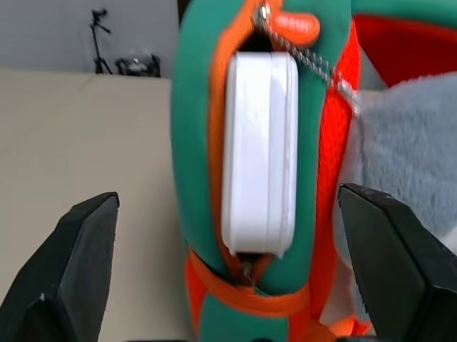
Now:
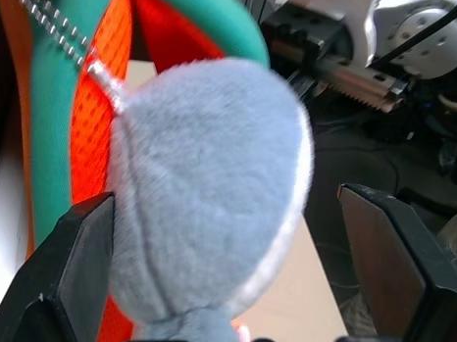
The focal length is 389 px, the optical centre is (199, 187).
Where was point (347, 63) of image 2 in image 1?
out of view
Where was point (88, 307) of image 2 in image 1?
on the gripper
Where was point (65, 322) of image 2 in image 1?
on the gripper
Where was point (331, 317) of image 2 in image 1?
out of view
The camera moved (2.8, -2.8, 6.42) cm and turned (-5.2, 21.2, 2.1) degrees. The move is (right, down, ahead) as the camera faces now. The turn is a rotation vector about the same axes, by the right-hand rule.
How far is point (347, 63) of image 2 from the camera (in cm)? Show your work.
Match in image 1: out of view, so can't triangulate
Depth by eye ~ 21.7 cm
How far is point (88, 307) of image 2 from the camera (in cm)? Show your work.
Match in image 1: it moves with the camera, so can't triangulate
Depth by eye ~ 9.2 cm
